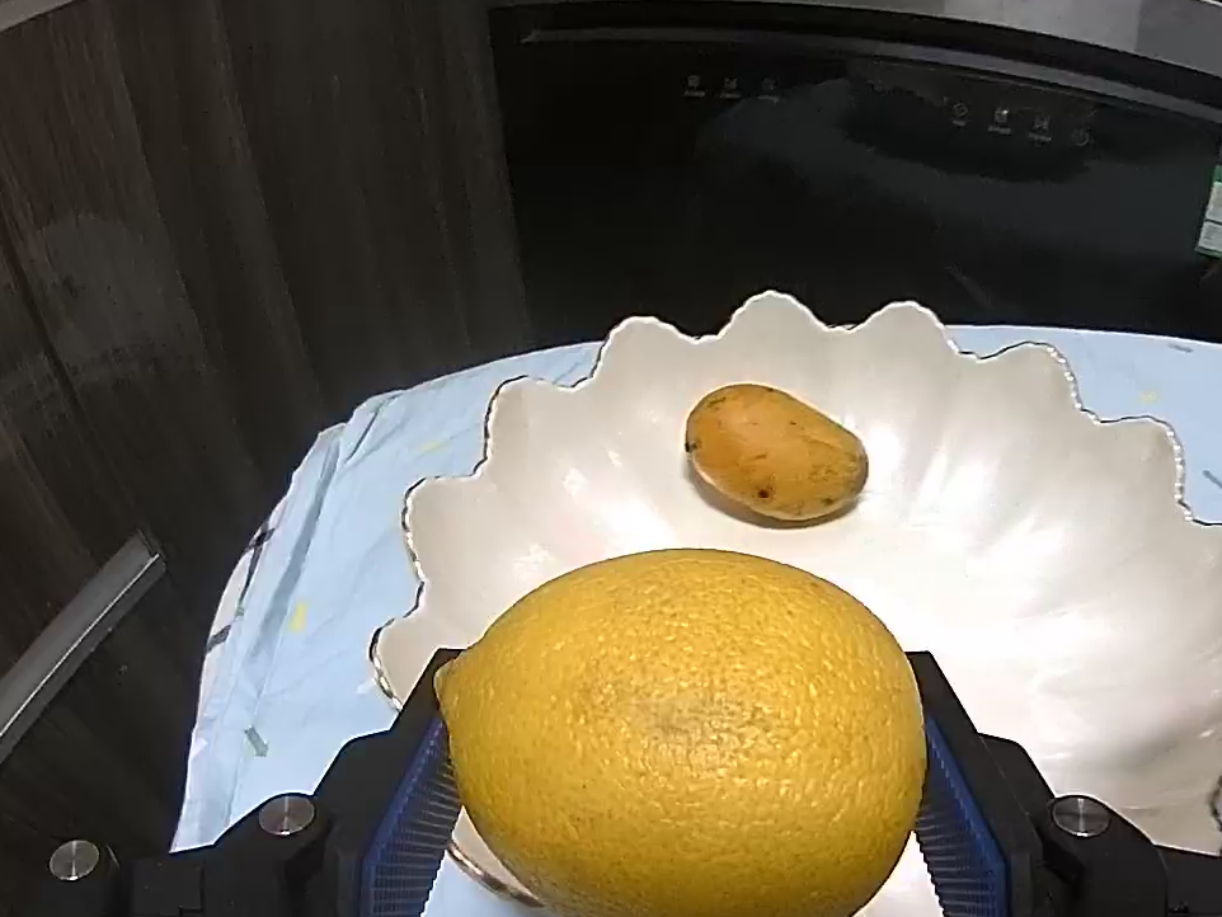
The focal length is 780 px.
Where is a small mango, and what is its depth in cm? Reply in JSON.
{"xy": [774, 451], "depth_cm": 29.8}
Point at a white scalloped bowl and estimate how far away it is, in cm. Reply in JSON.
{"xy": [1060, 603], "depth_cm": 27.1}
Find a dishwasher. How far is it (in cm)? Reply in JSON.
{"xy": [882, 172], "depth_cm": 50.1}
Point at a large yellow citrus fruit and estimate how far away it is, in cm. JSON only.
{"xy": [685, 749], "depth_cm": 7.1}
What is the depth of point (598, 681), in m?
0.076
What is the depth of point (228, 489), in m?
0.467
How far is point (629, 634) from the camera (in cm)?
8.0
